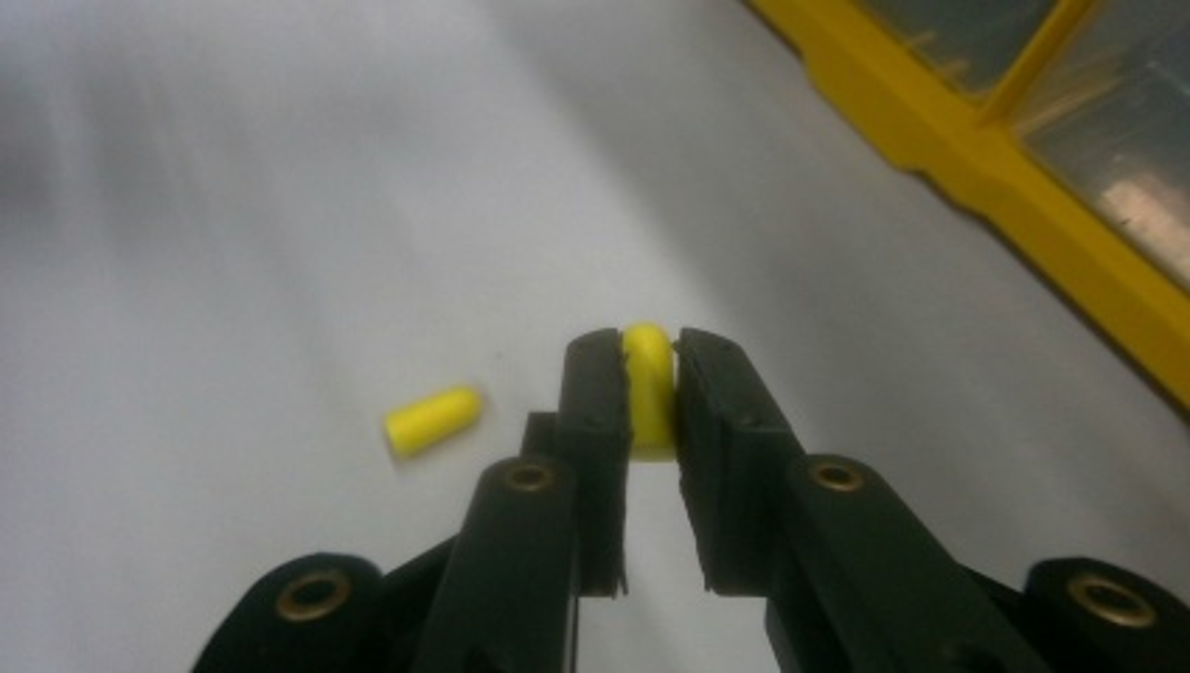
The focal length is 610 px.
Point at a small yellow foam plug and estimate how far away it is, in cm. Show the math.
Pixel: (419, 424)
Edge pixels: (390, 439), (478, 395)
Apparent size = √((478 − 390)² + (439 − 395)²) = 98 px
True size ≈ 2.4 cm
Distance from the camera = focal length × true size / apparent size = 610 × 2.4 / 98 = 14.9 cm
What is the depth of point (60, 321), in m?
0.179
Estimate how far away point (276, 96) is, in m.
0.220
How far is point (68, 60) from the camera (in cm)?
22.8
